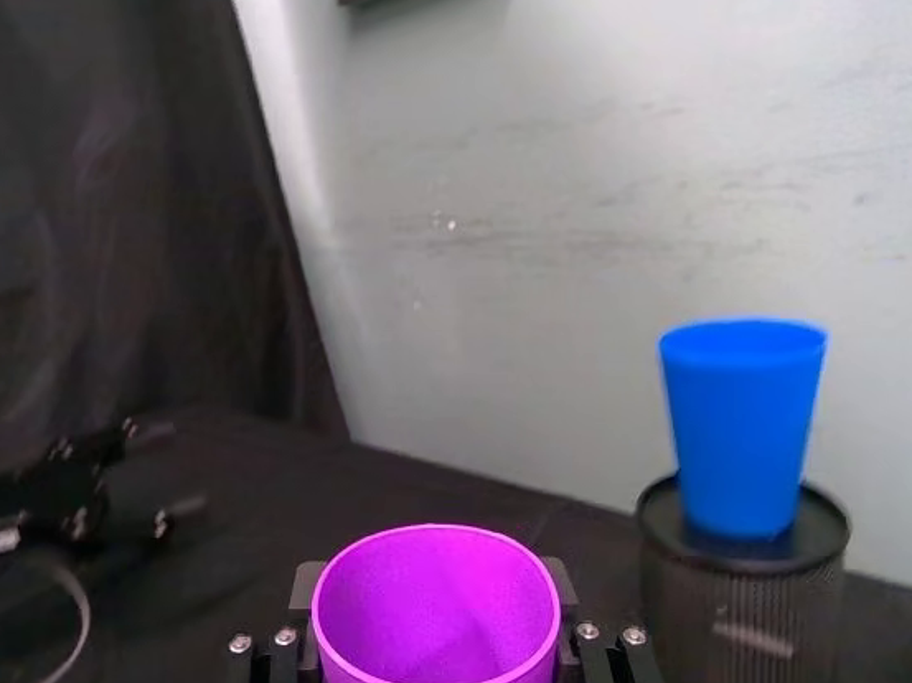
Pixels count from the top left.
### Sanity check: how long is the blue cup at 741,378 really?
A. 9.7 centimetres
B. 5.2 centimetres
A

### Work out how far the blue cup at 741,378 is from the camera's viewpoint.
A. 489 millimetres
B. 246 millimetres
B

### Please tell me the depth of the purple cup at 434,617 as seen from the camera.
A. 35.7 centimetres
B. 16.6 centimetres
B

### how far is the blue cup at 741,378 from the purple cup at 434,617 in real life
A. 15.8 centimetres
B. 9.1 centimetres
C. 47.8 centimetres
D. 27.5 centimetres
A

